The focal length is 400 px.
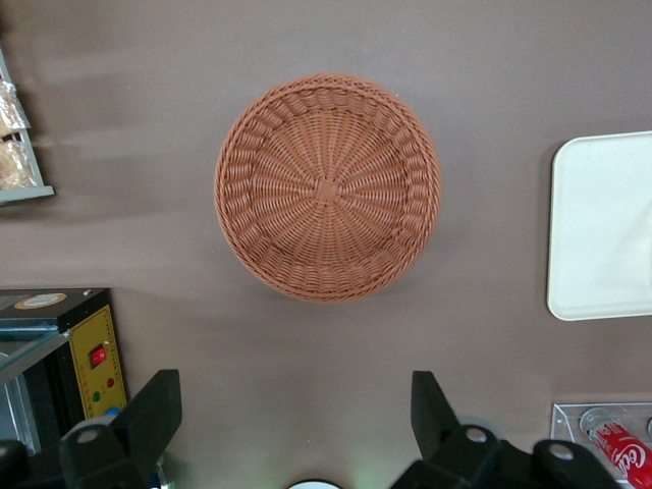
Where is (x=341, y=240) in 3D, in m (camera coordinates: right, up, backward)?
(0.019, 0.013, -0.566)

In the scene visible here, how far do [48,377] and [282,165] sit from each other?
0.41 meters

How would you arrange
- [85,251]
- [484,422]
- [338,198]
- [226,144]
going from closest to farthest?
[226,144], [338,198], [85,251], [484,422]

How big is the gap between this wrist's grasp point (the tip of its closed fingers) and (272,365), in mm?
494

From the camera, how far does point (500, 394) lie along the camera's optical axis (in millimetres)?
631

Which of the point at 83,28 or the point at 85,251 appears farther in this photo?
the point at 85,251

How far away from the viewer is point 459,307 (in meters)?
0.60

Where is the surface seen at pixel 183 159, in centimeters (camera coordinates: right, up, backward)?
(-20.6, 12.9, -56.1)

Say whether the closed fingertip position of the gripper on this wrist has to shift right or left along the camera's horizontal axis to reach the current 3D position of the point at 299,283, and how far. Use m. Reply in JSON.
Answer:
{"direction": "left", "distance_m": 0.030}

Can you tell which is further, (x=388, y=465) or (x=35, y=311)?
(x=388, y=465)

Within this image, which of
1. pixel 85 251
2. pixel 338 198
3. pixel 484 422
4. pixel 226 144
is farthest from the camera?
pixel 484 422

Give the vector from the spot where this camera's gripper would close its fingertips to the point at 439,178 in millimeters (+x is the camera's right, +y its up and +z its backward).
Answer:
(152, 142, -336)

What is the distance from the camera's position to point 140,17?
51.9cm

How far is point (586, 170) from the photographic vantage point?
542mm

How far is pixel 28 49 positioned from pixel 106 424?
63.2 centimetres

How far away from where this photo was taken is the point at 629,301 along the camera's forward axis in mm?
585

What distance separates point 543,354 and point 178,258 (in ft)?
1.91

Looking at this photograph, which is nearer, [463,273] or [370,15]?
[370,15]

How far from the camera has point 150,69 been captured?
53.4 cm

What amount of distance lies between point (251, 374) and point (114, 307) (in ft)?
0.79

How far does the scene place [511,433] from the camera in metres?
0.65

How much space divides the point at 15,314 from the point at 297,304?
1.231 ft

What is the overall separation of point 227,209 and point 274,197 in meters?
0.07

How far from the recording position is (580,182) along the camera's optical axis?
54.6 cm

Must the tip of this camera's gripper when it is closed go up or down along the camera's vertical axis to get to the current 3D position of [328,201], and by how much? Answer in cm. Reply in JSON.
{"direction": "up", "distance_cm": 12.0}

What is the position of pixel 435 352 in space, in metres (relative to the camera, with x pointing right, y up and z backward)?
(0.167, -0.162, -0.618)

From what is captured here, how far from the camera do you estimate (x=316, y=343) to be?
0.62 meters
